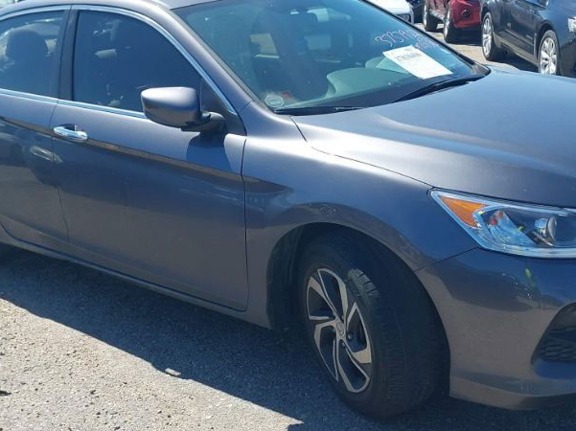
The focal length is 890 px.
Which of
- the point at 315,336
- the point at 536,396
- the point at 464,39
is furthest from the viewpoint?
the point at 464,39

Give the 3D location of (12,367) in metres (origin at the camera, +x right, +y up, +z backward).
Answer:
(-1.31, -0.72, -4.32)

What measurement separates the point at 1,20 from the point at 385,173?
303 cm

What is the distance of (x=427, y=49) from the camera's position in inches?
179

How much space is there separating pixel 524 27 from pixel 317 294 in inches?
316

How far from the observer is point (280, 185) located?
11.5 feet

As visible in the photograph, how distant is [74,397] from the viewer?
396 centimetres

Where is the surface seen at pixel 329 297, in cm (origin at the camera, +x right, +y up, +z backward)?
(16, -32, -348)

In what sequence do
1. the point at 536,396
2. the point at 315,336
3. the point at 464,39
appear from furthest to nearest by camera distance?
the point at 464,39 → the point at 315,336 → the point at 536,396

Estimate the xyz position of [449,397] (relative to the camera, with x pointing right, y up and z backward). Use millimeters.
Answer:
(660, -743, -3623)

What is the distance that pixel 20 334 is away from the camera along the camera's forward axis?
4.69 meters

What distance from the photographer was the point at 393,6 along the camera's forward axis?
1376 centimetres

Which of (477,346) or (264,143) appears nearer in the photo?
(477,346)

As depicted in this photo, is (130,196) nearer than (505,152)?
No

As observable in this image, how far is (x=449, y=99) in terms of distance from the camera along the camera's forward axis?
384cm

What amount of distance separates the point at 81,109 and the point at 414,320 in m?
2.12

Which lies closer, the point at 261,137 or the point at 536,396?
the point at 536,396

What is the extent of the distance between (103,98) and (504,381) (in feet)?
7.89

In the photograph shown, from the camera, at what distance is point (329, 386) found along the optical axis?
3.76 meters

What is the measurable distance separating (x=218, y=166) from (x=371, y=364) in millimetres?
1061

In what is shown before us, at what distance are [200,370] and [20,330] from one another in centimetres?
120

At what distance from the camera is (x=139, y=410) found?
379 cm

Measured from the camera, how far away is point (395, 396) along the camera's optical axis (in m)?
3.28
